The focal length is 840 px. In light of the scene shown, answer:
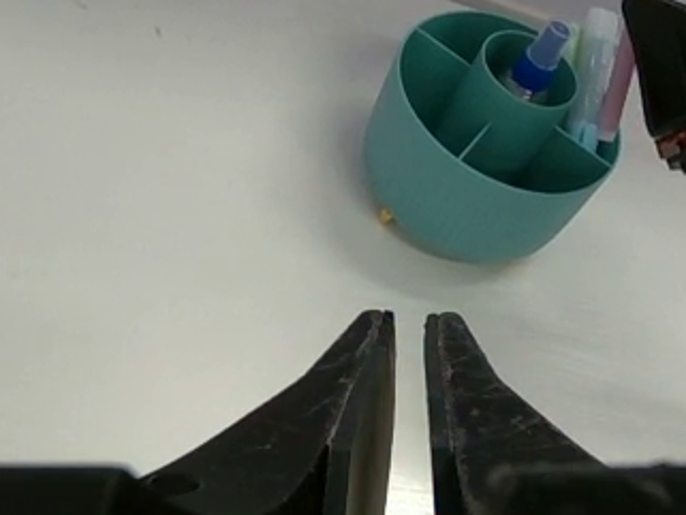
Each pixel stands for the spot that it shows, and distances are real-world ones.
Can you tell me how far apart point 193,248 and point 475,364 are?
1.278 ft

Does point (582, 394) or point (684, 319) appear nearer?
point (582, 394)

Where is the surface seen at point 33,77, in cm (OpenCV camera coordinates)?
(-18.5, -10.8, 52.3)

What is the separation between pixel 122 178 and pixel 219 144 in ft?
0.215

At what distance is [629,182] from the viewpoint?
0.626 metres

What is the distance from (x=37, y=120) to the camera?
0.506 m

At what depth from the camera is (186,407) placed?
43.7cm

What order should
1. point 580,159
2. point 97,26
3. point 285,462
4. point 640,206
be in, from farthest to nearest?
point 640,206, point 97,26, point 580,159, point 285,462

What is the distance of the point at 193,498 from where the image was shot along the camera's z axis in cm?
7.2

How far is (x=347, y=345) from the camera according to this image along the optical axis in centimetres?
12.8

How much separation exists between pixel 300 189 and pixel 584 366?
8.35 inches

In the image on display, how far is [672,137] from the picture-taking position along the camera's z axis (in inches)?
14.98

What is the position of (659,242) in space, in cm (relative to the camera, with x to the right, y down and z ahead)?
(23.5, -1.1, 60.0)

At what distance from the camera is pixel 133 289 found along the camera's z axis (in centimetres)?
46.4

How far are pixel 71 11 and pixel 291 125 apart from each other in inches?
6.27

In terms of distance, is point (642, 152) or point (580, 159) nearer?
point (580, 159)

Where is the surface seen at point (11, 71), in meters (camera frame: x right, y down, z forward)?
(-0.196, -0.112, 0.520)

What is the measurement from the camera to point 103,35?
55.8 cm

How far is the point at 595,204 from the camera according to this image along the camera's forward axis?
0.603m

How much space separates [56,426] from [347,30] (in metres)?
0.356

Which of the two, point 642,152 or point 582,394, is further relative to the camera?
point 642,152

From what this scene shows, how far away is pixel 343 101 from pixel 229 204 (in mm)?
127

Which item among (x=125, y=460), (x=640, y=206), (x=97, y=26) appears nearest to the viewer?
(x=125, y=460)
